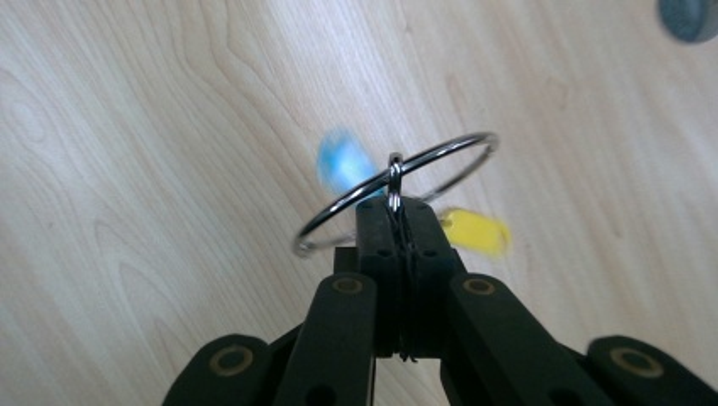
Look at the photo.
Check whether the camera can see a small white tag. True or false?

false

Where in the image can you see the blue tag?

x=344, y=164

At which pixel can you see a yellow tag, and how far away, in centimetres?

x=474, y=230, 23 centimeters

